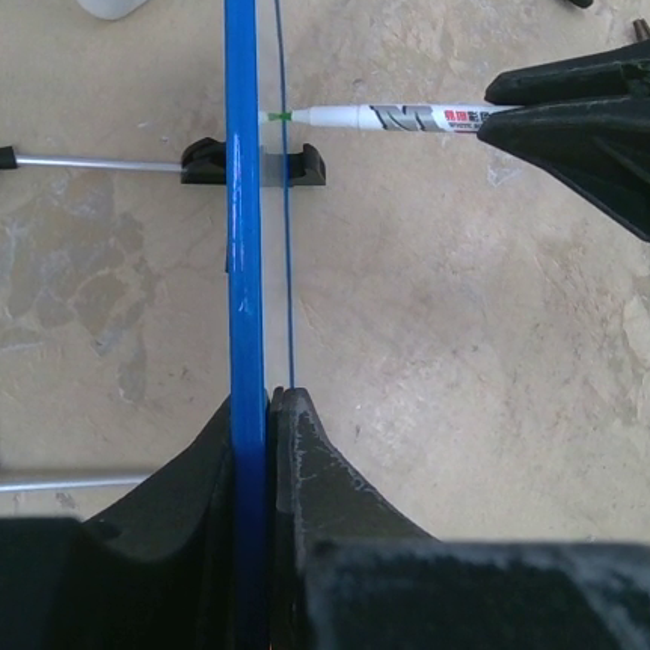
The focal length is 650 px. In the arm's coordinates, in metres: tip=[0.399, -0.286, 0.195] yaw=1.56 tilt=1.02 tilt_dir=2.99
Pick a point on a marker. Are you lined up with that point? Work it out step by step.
Marker: at (400, 118)
Spot straight below the gripper: (202, 398)
Gap right in the picture ≈ 0.061 m
Gap up in the picture ≈ 0.104 m
Picture right, in the arm's axes = (cos(yaw), sin(yaw)) = (cos(1.56), sin(1.56)) = (0.011, 1.000)
Picture up, in the arm's axes = (-sin(yaw), cos(yaw)) = (-1.000, 0.011)
Move = gap right × picture right + gap up × picture up = 0.061 × (0.011, 1.000) + 0.104 × (-1.000, 0.011) = (-0.103, 0.062) m
Goal = tip + move = (0.399, -0.286) + (-0.103, 0.062) = (0.296, -0.224) m
Distance to move = √((-0.103)² + 0.062²) = 0.120 m
Lined up (within 0.02 m)? 0.120 ≥ 0.02, so no
